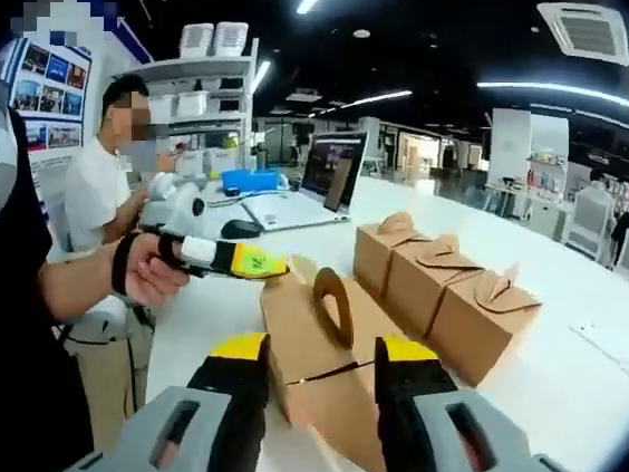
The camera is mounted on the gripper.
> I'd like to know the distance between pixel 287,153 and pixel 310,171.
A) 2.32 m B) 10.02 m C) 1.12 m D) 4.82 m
D
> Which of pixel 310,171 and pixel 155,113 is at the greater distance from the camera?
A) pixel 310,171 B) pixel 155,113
B
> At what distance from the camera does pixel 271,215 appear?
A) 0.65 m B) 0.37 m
A
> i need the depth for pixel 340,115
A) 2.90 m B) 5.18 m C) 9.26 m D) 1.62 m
B
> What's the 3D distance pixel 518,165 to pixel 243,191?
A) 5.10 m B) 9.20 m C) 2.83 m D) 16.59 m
A
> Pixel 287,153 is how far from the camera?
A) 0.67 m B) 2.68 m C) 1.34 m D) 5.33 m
D
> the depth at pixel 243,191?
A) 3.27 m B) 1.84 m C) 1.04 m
C
